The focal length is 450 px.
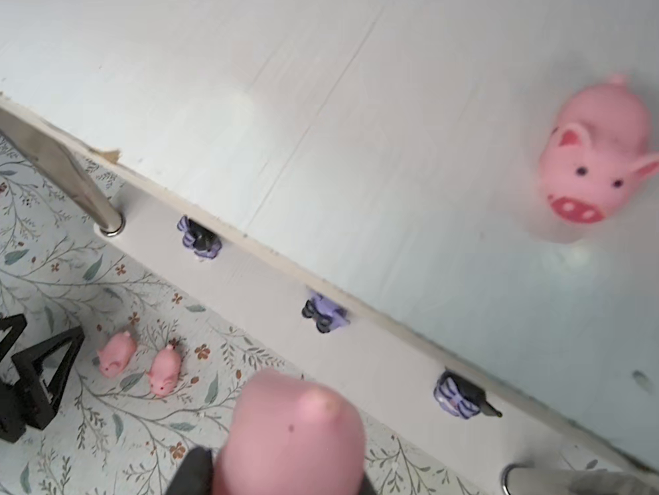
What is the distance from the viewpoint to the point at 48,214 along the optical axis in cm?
55.2

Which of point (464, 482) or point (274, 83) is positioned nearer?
point (274, 83)

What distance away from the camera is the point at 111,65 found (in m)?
0.203

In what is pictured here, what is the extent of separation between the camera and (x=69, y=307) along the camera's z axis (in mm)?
512

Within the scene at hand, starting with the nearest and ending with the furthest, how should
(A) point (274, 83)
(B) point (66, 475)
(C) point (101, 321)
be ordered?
(A) point (274, 83), (B) point (66, 475), (C) point (101, 321)

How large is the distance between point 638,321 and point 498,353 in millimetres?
48

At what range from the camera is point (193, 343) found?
1.650 feet

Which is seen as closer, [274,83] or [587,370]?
[587,370]

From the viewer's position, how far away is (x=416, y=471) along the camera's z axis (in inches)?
18.48

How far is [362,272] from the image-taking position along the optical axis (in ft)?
0.558

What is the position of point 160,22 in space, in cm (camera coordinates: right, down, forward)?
(-8.8, -10.9, 21.4)

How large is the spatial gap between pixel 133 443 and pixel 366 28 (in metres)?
0.447

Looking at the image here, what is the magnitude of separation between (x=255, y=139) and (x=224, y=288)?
0.292 meters

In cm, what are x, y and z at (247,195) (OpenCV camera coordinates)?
(-3.5, -2.1, 18.0)

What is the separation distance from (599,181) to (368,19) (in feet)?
0.400

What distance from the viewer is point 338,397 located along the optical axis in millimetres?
81

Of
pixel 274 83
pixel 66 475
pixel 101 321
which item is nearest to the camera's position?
pixel 274 83

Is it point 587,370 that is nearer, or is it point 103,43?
point 587,370

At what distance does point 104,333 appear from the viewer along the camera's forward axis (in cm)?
50.3

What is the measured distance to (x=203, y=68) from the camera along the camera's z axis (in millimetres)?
204

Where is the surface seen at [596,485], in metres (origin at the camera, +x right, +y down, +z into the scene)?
(0.154, 0.130, 0.296)

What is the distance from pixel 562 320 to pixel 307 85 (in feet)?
0.436

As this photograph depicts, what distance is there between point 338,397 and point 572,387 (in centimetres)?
10.9
